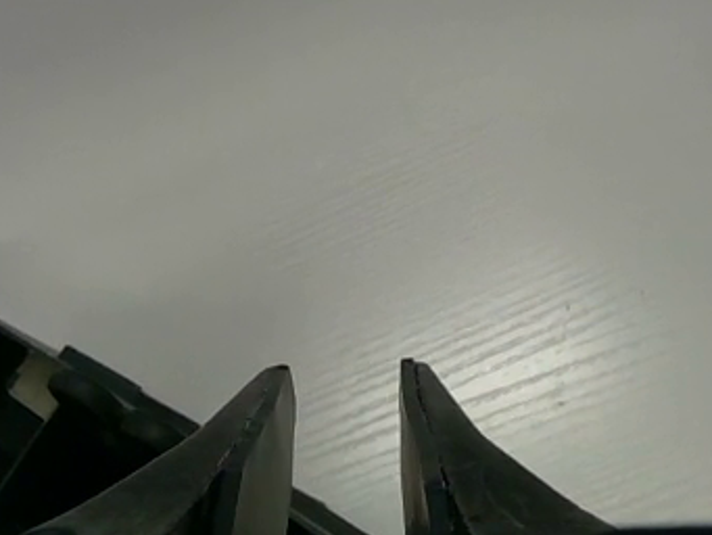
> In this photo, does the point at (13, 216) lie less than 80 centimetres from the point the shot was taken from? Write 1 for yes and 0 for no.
1
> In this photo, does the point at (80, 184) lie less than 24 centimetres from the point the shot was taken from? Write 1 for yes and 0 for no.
0
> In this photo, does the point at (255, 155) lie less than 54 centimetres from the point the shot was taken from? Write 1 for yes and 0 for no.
1
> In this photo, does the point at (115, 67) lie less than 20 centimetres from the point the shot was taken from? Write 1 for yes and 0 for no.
0
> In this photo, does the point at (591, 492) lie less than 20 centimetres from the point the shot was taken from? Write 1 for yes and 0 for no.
0
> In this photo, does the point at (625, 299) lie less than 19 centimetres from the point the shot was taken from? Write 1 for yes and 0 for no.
0
